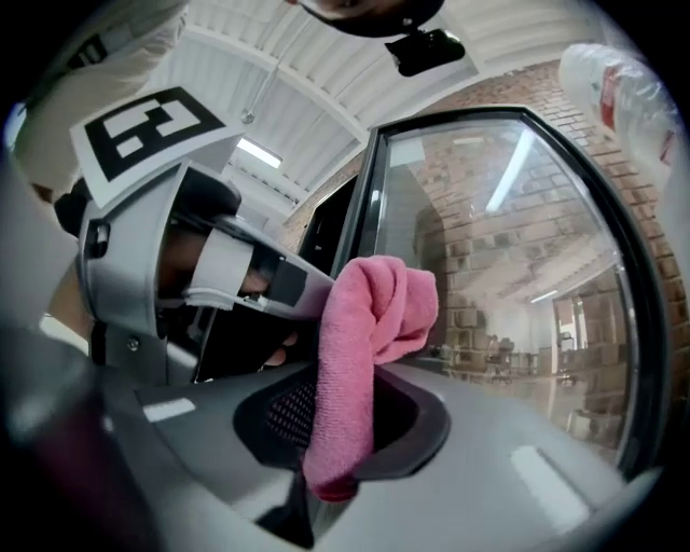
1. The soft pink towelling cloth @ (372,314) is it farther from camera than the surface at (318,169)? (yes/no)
No.
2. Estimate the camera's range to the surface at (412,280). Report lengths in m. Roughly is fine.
0.10 m.
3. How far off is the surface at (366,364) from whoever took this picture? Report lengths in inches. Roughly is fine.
3 in.
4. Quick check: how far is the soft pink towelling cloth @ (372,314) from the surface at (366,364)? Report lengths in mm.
29 mm.
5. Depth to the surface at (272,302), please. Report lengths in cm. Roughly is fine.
8 cm.
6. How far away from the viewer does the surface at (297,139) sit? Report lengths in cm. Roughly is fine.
187 cm.
